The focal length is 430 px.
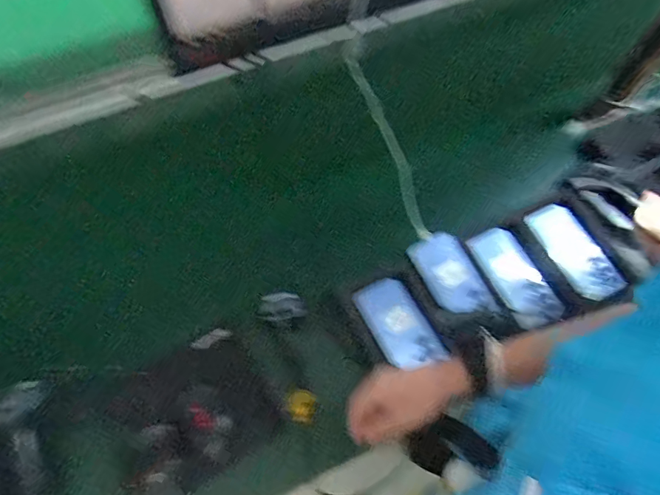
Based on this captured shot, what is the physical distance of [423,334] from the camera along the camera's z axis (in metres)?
0.693

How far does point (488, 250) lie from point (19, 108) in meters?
0.994

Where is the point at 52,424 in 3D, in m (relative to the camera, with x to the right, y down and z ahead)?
(-0.384, 0.244, 0.593)

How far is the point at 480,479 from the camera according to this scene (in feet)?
1.625

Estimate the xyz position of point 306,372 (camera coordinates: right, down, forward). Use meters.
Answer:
(-0.036, 0.189, 0.660)

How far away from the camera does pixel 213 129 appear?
0.708 m

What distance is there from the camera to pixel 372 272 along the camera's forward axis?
0.721 metres

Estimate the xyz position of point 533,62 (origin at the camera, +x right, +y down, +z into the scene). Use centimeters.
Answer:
(35.5, -32.3, 75.8)

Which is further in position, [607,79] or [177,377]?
[607,79]

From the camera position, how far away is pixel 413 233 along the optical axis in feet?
2.396

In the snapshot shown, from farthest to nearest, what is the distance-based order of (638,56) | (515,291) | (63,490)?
(638,56)
(515,291)
(63,490)

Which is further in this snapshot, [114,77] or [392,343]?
[114,77]

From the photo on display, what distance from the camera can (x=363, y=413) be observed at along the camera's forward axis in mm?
526

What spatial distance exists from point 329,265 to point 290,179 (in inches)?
5.99

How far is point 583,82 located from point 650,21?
0.152 metres

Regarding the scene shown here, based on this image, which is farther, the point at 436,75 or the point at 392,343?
the point at 436,75

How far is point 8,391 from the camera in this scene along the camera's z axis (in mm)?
591

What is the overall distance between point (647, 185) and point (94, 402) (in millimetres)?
1006

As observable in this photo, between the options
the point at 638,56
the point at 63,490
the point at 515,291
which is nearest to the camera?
the point at 63,490

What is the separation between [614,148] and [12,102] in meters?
1.286

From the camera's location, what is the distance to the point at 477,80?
0.814 m

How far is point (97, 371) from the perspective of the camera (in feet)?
2.045

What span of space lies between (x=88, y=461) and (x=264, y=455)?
0.789 feet
